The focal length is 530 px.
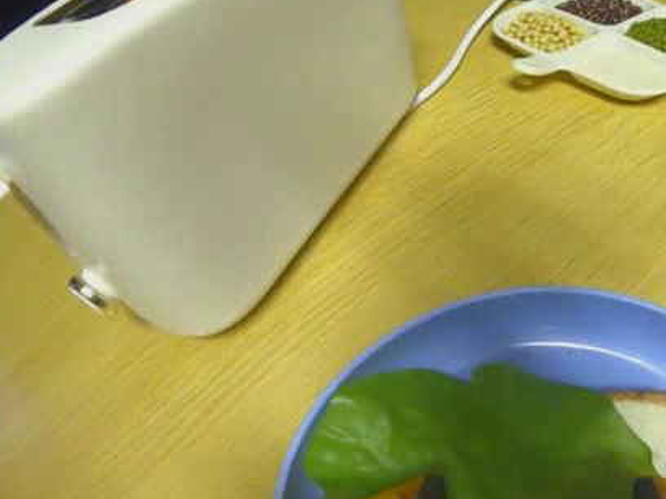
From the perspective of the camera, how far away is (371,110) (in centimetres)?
27.7

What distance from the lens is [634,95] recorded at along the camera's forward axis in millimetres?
281

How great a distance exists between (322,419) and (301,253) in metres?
0.12

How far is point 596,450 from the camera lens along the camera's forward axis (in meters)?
0.14

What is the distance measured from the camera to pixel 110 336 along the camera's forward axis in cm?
28.1

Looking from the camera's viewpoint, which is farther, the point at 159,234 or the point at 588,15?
the point at 588,15

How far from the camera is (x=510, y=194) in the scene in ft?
0.87

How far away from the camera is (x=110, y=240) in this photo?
18.4 centimetres

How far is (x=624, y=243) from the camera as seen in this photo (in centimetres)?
22.9

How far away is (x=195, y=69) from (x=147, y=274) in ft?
0.28

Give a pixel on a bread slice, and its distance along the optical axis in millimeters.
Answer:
[658,431], 152 millimeters

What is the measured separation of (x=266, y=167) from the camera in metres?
0.23

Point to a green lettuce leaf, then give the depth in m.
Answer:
[511,485], 0.140 m

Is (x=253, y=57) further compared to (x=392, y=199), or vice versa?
(x=392, y=199)

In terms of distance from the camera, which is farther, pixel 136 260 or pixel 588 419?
pixel 136 260

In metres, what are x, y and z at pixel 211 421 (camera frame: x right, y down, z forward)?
(-0.061, 0.085, 0.229)

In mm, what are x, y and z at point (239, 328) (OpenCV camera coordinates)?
(-48, 42, 257)

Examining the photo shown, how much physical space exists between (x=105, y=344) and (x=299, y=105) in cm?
17.8

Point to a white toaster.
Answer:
(209, 119)

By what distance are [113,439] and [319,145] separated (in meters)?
0.19
